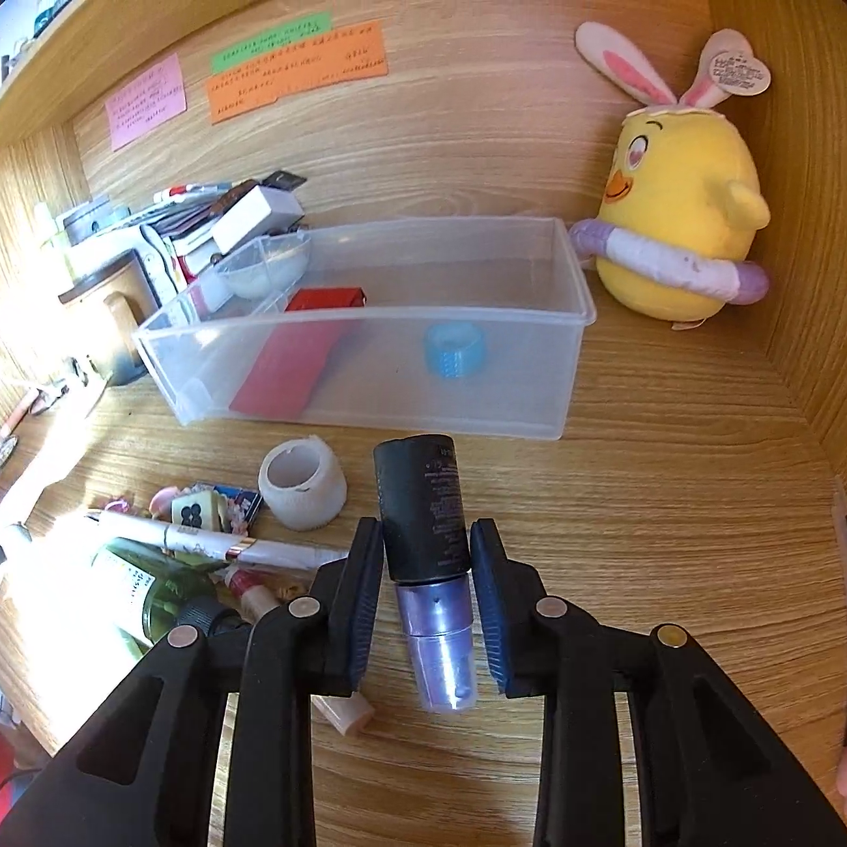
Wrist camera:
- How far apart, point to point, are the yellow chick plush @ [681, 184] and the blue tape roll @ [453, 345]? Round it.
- 19 centimetres
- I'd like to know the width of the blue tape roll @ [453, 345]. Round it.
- 3 centimetres
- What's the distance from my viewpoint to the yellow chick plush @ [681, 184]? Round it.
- 18 centimetres
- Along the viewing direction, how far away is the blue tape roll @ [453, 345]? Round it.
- 17 centimetres
